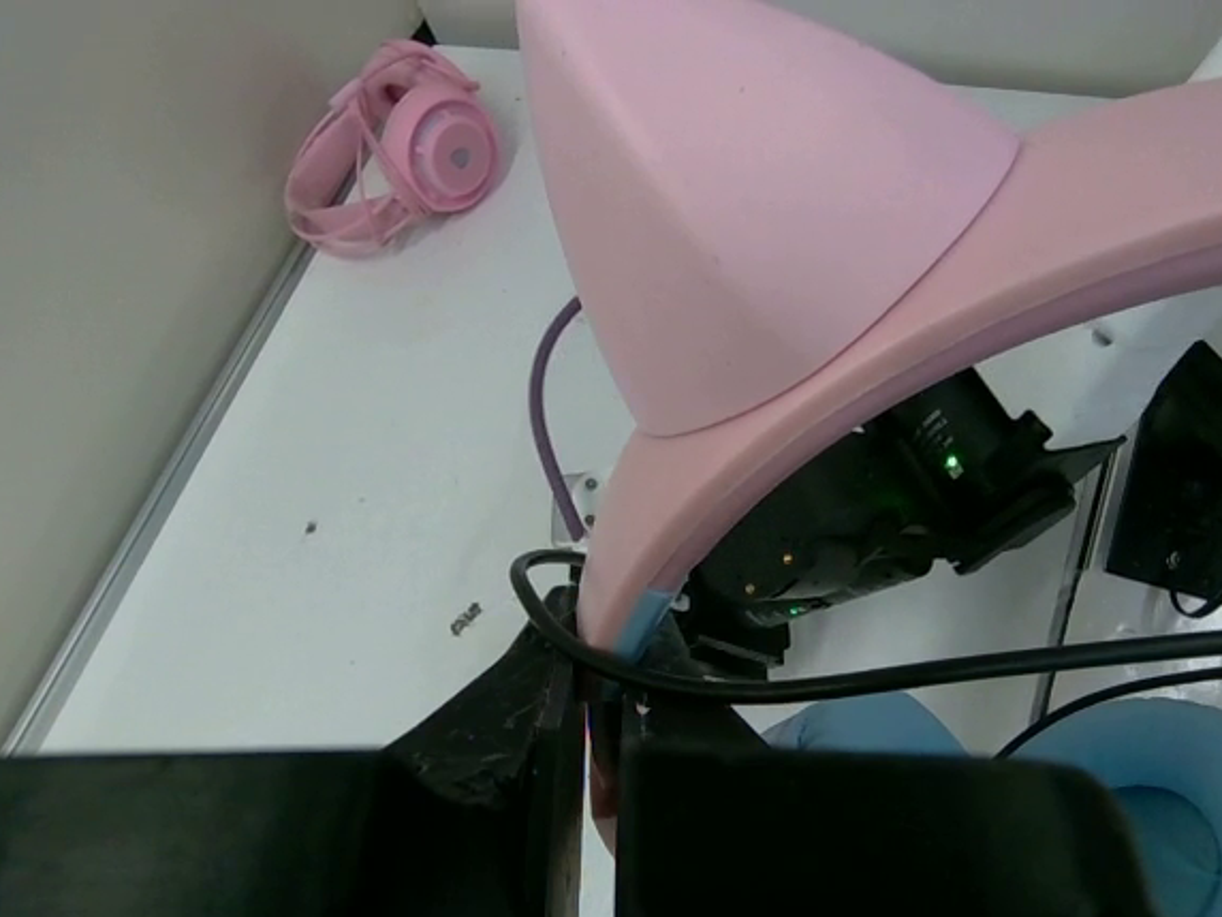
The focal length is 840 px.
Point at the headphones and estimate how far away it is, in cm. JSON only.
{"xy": [436, 150], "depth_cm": 71.0}
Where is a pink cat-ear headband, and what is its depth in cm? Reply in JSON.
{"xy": [802, 234], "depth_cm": 8.0}
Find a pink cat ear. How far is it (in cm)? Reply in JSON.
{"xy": [759, 180], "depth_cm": 8.0}
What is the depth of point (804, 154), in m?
0.080
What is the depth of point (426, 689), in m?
0.610
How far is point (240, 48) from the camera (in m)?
0.714
